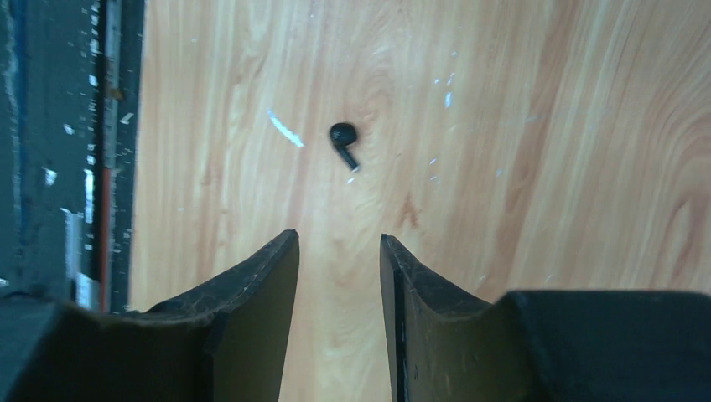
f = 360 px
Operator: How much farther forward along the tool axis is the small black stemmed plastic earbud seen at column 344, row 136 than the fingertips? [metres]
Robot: 0.096 m or so.
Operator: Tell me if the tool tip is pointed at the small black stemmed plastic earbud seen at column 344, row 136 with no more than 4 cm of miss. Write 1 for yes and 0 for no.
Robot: 1
